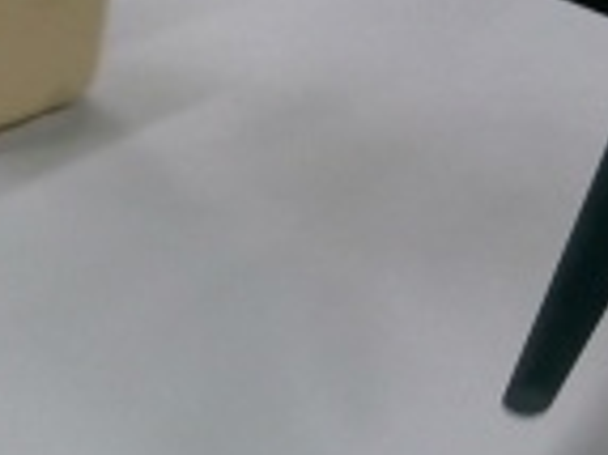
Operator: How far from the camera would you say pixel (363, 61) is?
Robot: 43.8 centimetres
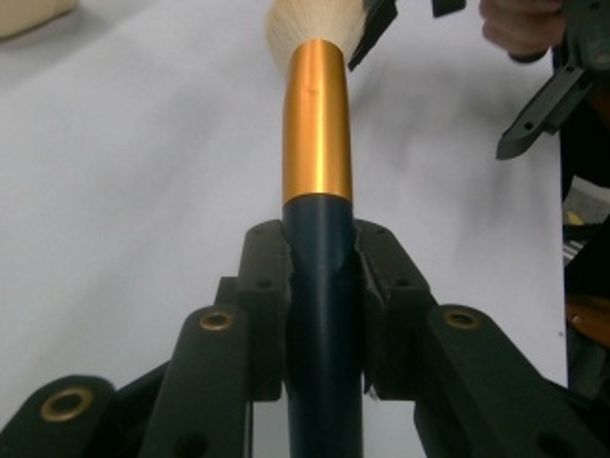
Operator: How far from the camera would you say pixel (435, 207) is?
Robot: 23.4 centimetres
